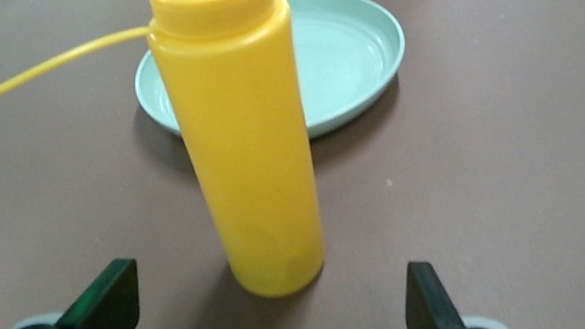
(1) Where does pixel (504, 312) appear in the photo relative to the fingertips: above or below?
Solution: In the photo, pixel (504, 312) is below the fingertips.
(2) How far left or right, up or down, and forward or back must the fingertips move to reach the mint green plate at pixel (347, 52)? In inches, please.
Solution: Move the gripper 1.7 inches right, 2.9 inches up and 8.2 inches forward.
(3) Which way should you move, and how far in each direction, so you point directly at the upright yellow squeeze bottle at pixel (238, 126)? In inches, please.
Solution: 0.4 inches left and 2.1 inches up in the end effector's frame.
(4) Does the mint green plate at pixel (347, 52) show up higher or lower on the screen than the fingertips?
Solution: In the picture, the mint green plate at pixel (347, 52) appears higher than the fingertips.
